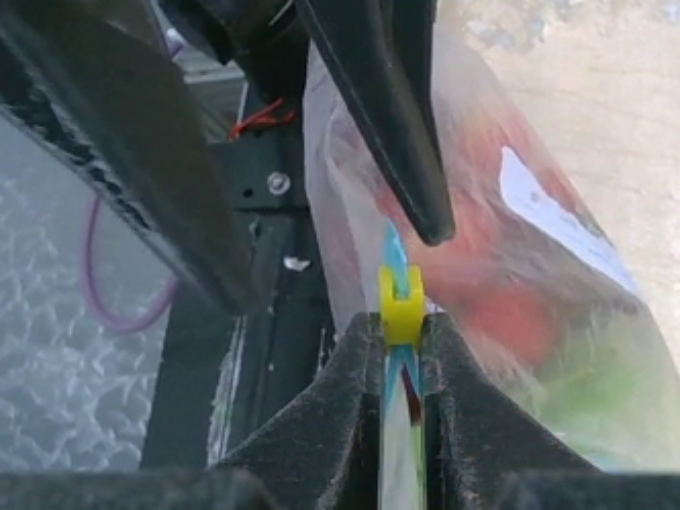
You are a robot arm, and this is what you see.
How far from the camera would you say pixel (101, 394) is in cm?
48.2 cm
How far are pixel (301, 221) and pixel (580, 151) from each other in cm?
16.3 cm
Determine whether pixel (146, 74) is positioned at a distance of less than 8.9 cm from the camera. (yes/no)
no
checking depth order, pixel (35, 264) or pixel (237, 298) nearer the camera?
pixel (237, 298)
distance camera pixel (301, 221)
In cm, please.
47.0 cm
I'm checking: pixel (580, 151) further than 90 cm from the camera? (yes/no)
no
